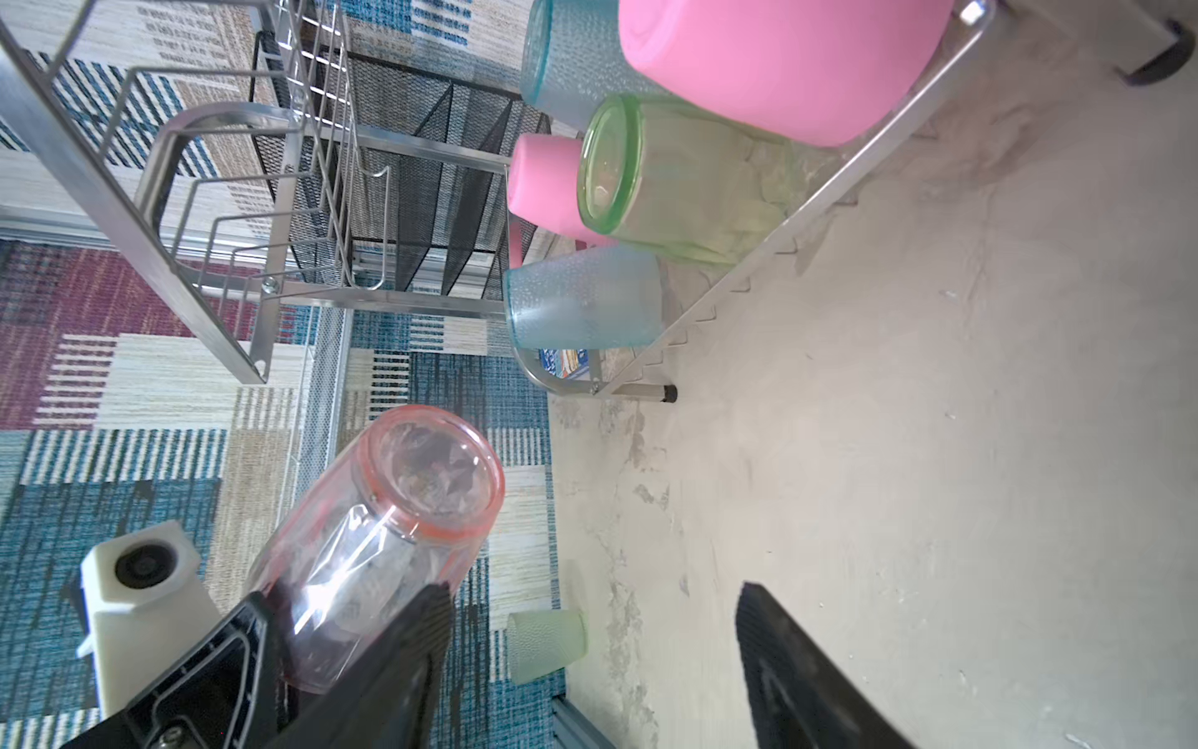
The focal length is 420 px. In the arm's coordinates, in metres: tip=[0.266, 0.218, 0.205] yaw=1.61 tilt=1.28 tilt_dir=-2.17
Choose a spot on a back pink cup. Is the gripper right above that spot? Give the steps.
Back pink cup: at (805, 68)
Spot straight below the gripper: (1048, 535)
Offset right in the picture ≈ -0.004 m
Offset up in the picture ≈ 0.158 m
Picture right, in the arm's axes = (cos(yaw), sin(yaw)) = (cos(1.61), sin(1.61)) = (-0.039, 0.999)
Picture up, in the arm's axes = (-sin(yaw), cos(yaw)) = (-0.999, -0.039)
Move = offset right · picture right + offset up · picture up = -0.004 · (-0.039, 0.999) + 0.158 · (-0.999, -0.039) = (-0.158, -0.010) m
New position = tip + move = (0.266, 0.218) + (-0.158, -0.010) = (0.108, 0.208) m
Distance to move = √((-0.158)² + (-0.010)²) = 0.158 m
Lined up (within 0.02 m)? 0.158 ≥ 0.02, so no
